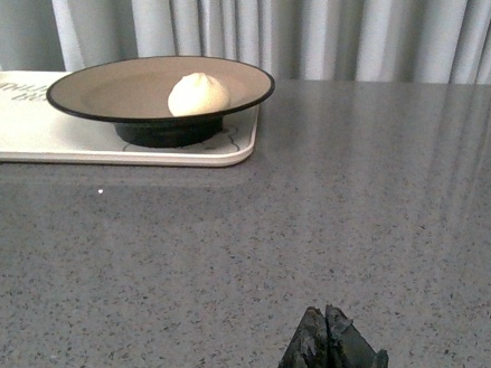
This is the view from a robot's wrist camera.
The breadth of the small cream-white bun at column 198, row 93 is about 3.9 centimeters.
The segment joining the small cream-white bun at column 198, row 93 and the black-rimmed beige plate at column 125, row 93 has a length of 14.1 centimeters.
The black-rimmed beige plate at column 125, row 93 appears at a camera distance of 50.3 centimeters.
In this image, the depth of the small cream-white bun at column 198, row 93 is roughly 40.6 centimeters.
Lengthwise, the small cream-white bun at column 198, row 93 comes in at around 5.4 centimeters.
